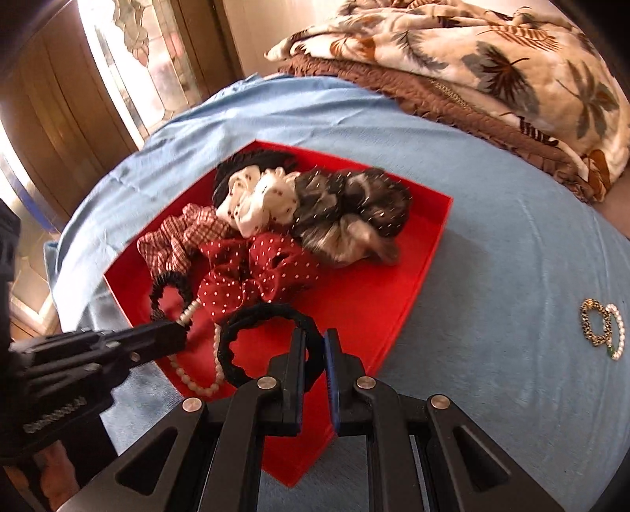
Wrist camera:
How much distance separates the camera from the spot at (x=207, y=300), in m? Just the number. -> 0.147
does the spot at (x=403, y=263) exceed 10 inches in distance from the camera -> No
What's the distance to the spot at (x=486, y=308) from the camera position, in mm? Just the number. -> 154
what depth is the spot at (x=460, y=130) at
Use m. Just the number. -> 0.312
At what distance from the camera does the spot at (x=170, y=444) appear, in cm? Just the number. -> 4.7
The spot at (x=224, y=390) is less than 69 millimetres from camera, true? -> No
